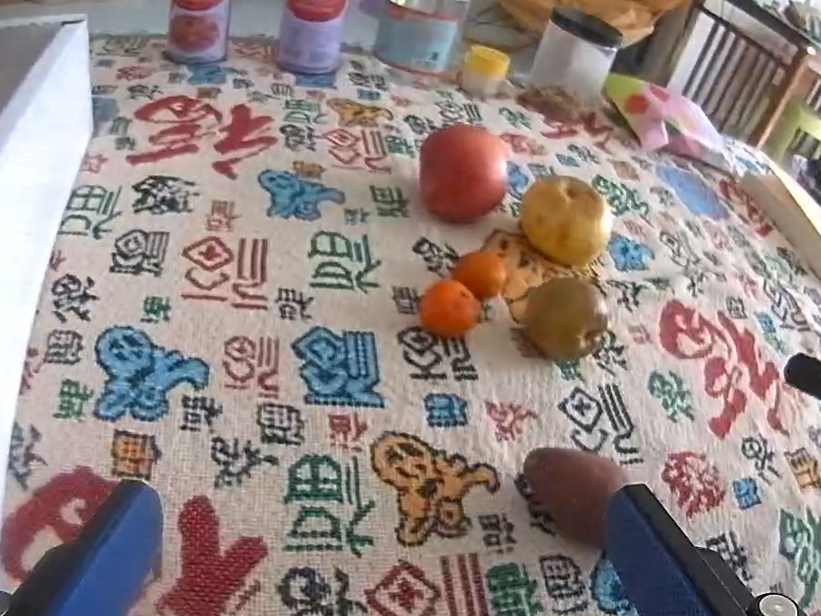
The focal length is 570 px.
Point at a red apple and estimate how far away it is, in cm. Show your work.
Position in the image: (461, 165)
Edges: (463, 124), (463, 222)
Span in the image = 222 - 124 = 98 px
Physical span: about 6.8 cm
Depth = focal length * physical span / span in the image = 570 * 6.8 / 98 = 39.6 cm
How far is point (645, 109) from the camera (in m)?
0.577
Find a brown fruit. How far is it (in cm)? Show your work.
Position in the image: (563, 323)
Edges: (531, 341), (601, 295)
Span in the image = sqrt((601 - 531)^2 + (341 - 295)^2) = 84 px
Physical span: about 4.9 cm
Depth = focal length * physical span / span in the image = 570 * 4.9 / 84 = 33.2 cm
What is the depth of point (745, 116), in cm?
179.3
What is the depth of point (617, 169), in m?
0.538
